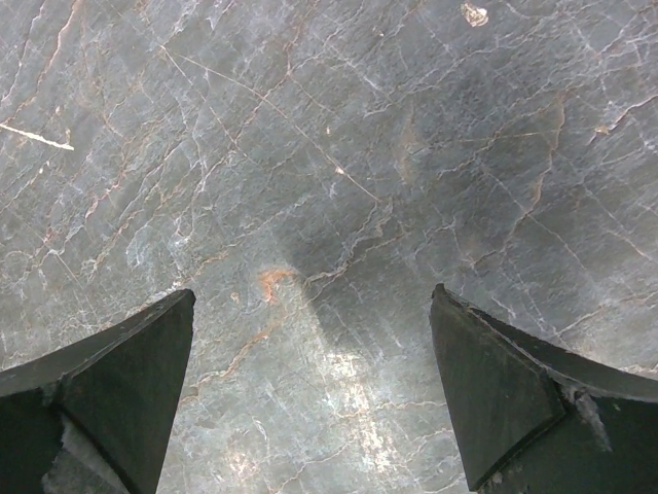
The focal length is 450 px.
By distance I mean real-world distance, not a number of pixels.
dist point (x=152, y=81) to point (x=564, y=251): 19cm.
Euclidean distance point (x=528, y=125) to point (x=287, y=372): 13cm.
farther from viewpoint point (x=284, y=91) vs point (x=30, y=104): Point (x=30, y=104).
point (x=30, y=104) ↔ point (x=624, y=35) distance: 27cm.
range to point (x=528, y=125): 15cm.
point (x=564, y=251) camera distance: 15cm.
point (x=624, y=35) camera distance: 14cm.
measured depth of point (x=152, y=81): 20cm.
